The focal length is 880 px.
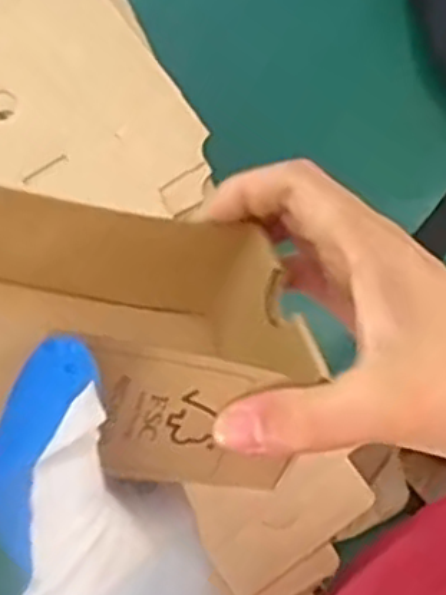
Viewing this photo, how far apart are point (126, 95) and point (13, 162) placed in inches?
3.15

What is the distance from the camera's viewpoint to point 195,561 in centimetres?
31.0

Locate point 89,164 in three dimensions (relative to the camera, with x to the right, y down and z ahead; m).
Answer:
(-0.079, -0.079, 0.520)

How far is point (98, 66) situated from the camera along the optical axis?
0.543m

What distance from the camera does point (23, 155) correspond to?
0.522 meters

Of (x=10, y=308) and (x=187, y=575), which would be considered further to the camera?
(x=10, y=308)

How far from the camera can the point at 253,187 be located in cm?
32.6

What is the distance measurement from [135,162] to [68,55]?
8.7 cm

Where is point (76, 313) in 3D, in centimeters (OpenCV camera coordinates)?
(-5.8, 0.6, 34.7)

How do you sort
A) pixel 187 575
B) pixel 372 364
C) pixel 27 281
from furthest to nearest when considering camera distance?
pixel 27 281 > pixel 187 575 > pixel 372 364

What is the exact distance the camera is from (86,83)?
1.771ft

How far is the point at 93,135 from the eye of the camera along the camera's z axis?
0.528 metres

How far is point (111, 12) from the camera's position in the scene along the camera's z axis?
0.559 m

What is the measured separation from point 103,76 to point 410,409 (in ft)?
1.125

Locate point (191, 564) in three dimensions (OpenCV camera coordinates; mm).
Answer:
(-11, 93, 308)

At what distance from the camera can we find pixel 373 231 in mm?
303

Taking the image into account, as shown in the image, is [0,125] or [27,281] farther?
[0,125]

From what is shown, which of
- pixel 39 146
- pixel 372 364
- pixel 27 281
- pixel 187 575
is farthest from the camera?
pixel 39 146

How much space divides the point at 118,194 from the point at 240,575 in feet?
0.734

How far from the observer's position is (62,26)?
55.2 cm

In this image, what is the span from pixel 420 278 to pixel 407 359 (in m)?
0.030

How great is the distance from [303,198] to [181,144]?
0.227m
